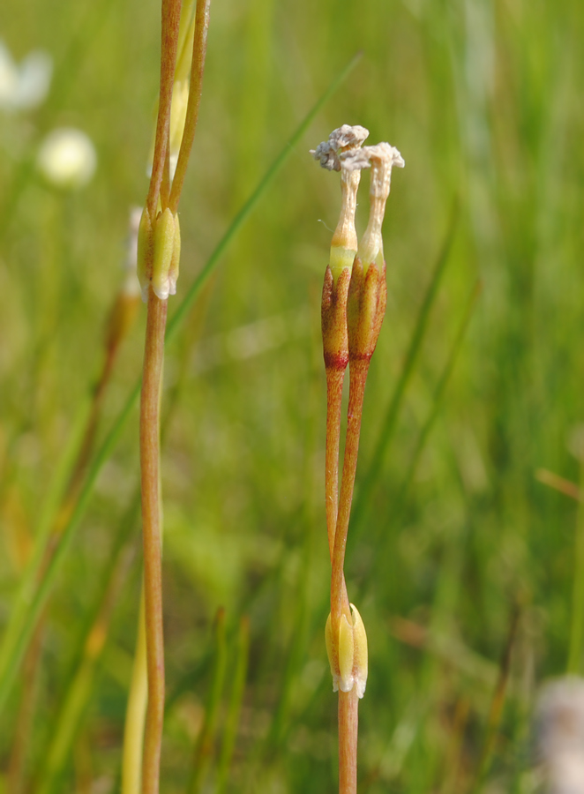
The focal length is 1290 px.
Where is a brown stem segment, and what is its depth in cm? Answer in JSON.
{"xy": [347, 490], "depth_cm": 11.6}
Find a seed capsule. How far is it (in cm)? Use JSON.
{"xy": [348, 654], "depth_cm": 12.2}
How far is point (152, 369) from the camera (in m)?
0.119
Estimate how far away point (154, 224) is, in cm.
12.0
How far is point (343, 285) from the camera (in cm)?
11.8
